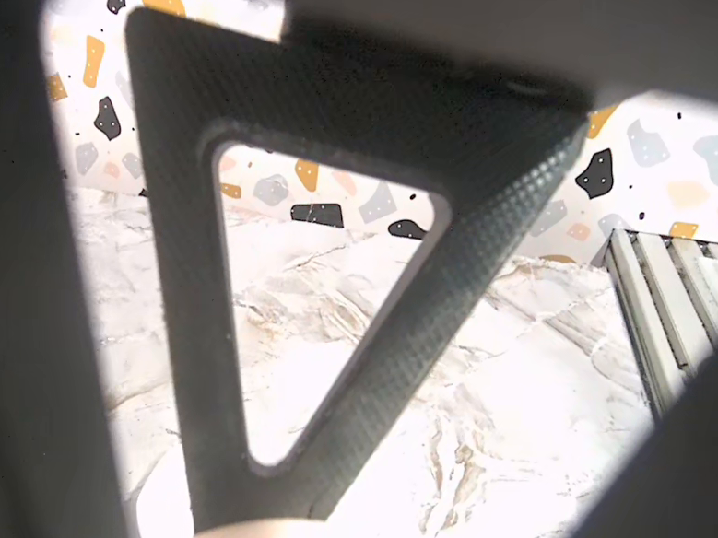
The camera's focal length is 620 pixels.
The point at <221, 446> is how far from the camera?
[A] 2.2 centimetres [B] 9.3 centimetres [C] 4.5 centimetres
[B]
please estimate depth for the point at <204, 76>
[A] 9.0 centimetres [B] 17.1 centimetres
[A]
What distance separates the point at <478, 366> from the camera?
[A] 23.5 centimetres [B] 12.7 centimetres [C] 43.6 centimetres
[C]
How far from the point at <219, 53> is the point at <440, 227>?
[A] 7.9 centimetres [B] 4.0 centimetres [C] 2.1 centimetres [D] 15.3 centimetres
[B]
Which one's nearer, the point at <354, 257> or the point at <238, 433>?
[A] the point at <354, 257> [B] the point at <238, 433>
[B]
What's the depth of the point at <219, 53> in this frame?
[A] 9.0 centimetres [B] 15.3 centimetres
[A]
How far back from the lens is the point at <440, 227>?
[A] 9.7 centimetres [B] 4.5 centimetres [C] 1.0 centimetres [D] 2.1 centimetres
[A]
